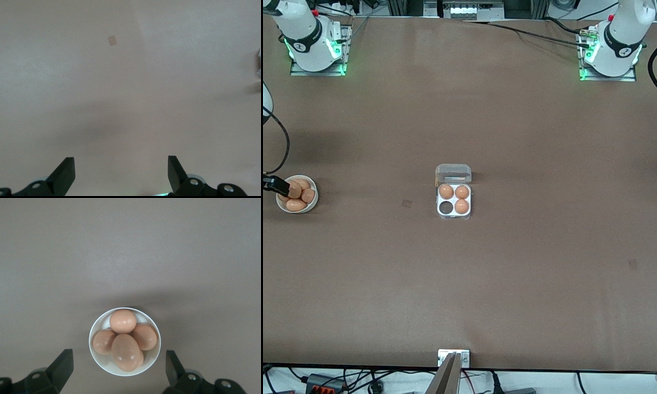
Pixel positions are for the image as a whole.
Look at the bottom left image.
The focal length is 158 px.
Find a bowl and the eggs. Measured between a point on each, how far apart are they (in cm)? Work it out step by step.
Bowl: pixel (94, 355), depth: about 26.6 cm
Eggs: pixel (123, 320), depth: about 25.4 cm
Difference across the image: about 7.7 cm
Depth difference = 26.6 - 25.4 = 1.2 cm
Total distance = sqrt(difference across the image^2 + depth difference^2) = sqrt(7.7^2 + 1.2^2) = 7.8 cm
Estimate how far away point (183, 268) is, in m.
0.29
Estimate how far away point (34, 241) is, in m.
0.29
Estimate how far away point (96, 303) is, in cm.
29.8
